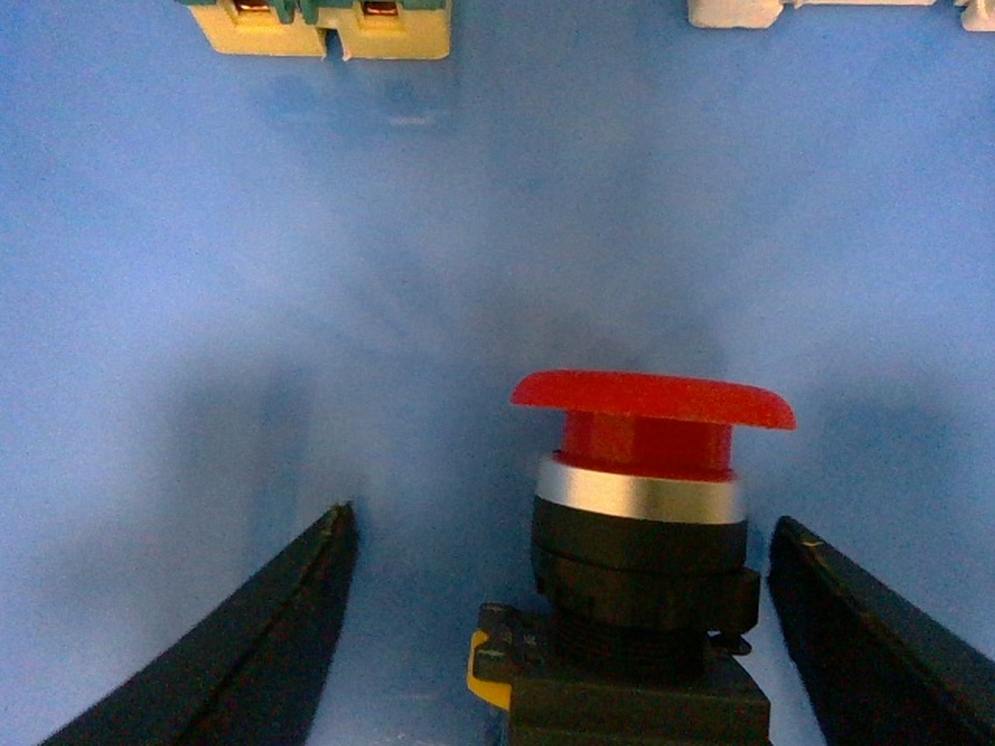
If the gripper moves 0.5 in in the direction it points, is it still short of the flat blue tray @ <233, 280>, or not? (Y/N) Y.
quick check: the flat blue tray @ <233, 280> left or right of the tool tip Left.
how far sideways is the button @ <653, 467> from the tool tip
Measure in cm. Right: 1.2 cm.
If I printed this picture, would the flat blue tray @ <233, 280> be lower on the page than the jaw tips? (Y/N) N.
